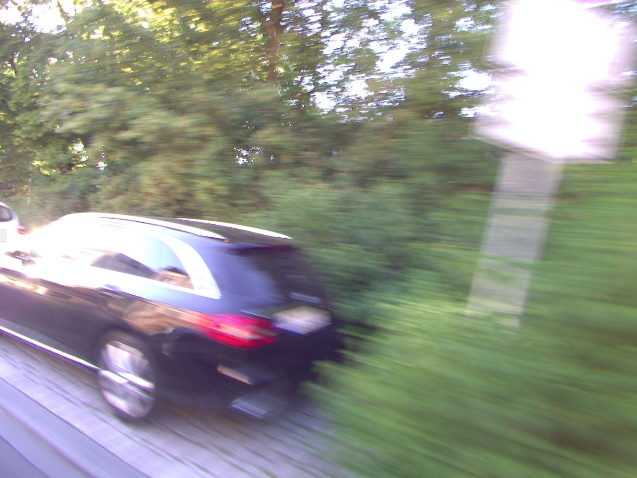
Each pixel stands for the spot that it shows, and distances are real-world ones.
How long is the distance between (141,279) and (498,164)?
409 centimetres

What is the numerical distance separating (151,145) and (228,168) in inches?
48.5

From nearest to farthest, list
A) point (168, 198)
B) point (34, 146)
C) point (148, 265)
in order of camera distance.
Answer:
point (148, 265) → point (168, 198) → point (34, 146)

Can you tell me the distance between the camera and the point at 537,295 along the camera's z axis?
77.7 inches

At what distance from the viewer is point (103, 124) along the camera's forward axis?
5.46 metres

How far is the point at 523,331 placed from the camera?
2.27 meters

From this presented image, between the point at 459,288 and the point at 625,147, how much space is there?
1358 millimetres

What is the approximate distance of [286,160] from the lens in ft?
20.5

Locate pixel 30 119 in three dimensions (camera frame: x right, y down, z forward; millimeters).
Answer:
(-7490, -2976, 10060)

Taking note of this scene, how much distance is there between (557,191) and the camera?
13.2 feet

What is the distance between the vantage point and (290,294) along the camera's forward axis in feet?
9.26

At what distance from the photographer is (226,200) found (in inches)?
242

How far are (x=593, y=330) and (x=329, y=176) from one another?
6.60 m

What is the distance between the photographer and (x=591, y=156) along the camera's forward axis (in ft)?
6.56

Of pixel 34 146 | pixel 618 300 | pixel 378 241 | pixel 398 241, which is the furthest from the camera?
pixel 34 146

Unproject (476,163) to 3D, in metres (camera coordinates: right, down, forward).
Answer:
(1.68, -0.78, 4.25)

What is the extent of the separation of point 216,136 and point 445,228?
3738 mm

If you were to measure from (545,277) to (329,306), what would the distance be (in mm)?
1987

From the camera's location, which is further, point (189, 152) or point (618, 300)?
point (189, 152)

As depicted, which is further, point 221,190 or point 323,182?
point 323,182

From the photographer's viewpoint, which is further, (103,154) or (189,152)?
(189,152)

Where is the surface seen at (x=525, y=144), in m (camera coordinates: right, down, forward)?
(0.98, -0.43, 1.90)

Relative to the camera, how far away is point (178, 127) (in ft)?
17.3
